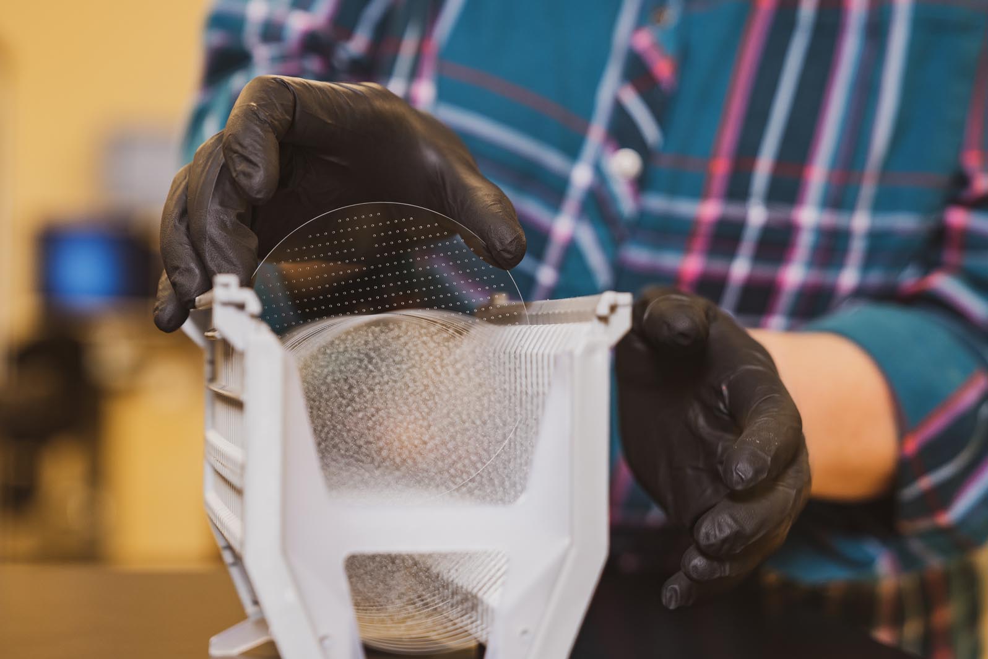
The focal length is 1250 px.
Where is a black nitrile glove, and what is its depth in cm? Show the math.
Pixel: (311, 180)
Endpoints: (163, 212), (468, 153)
Size in pixels = sqrt((468 - 163)**2 + (212 - 153)**2) = 311 px
Physical size ~ 11.5 cm
Distance from the camera = focal length * physical size / size in pixels = 1250 * 11.5 / 311 = 46.2 cm
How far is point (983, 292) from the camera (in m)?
0.663
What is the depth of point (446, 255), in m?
0.439
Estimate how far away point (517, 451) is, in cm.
42.6
